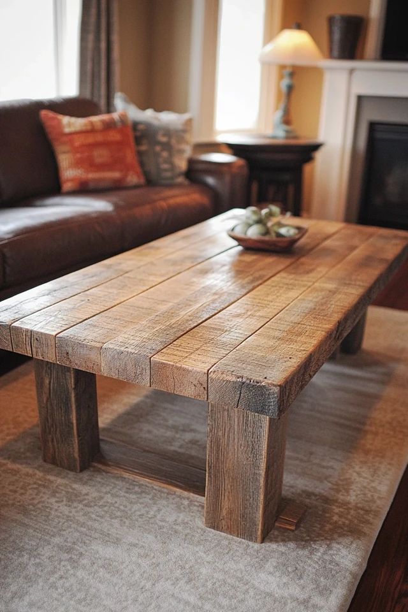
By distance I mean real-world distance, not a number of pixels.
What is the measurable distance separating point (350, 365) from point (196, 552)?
1326mm

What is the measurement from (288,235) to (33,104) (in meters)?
1.72

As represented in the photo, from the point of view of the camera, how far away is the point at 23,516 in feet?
5.43

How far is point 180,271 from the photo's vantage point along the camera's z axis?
2072 millimetres

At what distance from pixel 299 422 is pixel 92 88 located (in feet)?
9.07

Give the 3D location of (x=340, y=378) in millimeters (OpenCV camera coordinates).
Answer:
(533, 282, 2545)

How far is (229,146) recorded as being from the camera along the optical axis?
4.36m

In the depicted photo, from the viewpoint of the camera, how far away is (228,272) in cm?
209

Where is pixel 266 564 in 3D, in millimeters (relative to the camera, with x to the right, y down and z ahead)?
(144, 597, 1509)

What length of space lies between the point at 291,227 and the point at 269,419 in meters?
1.07

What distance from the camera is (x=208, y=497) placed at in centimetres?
161

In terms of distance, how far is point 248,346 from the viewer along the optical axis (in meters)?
1.51

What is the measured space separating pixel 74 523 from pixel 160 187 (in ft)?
7.52

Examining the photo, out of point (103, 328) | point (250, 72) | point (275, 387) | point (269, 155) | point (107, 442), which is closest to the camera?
point (275, 387)

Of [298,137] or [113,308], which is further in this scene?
[298,137]

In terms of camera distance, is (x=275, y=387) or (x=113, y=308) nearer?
(x=275, y=387)

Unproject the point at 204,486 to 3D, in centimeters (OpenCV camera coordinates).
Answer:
(0, 49, 175)

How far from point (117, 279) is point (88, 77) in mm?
2436

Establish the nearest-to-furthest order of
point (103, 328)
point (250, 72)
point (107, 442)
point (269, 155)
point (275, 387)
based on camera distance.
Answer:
point (275, 387), point (103, 328), point (107, 442), point (269, 155), point (250, 72)

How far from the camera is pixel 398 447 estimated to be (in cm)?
206

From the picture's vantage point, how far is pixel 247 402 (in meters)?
1.35

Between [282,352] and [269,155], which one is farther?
[269,155]

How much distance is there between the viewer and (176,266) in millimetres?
2133
